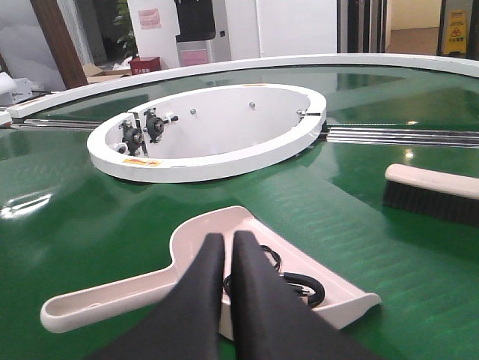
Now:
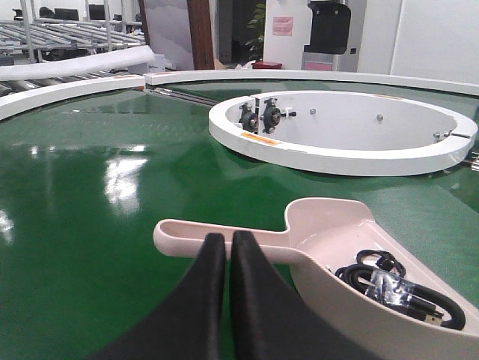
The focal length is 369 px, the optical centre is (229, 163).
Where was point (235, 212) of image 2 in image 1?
[131, 246]
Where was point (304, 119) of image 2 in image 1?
[186, 120]
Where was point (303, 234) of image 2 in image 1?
[194, 251]
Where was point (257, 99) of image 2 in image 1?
[135, 113]
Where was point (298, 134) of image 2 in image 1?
[185, 136]
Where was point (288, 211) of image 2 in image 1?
[173, 242]
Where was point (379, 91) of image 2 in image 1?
[248, 77]
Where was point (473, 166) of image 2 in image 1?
[328, 138]
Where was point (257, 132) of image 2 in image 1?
[144, 145]
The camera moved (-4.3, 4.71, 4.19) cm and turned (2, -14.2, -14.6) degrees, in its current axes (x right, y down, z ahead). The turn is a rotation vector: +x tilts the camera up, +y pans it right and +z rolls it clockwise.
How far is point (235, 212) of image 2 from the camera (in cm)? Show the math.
Match in image 1: (131, 246)
Lens distortion: small
Corrected for the turn = (131, 246) rotated by (-2, 14.2, 14.6) degrees = (205, 241)
Parallax in x = 205 - 235 = -30 px
Pixels from centre = 205 - 229 = -24 px
Depth = (focal length · move right - pixels from centre · move ahead) / parallax = (369 · (-4.3) - (-24) · 4.19) / (-30) = (-1586.7 - (-100.56)) / (-30) = -1486.14 / (-30) = 49.5 cm
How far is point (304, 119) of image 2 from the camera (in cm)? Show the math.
Match in image 1: (186, 120)
Lens distortion: small
Corrected for the turn = (186, 120) rotated by (-2, 14.2, 14.6) degrees = (288, 135)
Parallax in x = 288 - 304 = -16 px
Pixels from centre = 288 - 229 = 59 px
Depth = (focal length · move right - pixels from centre · move ahead) / parallax = (369 · (-4.3) - 59 · 4.19) / (-16) = (-1586.7 - 247.21) / (-16) = -1833.91 / (-16) = 114.6 cm
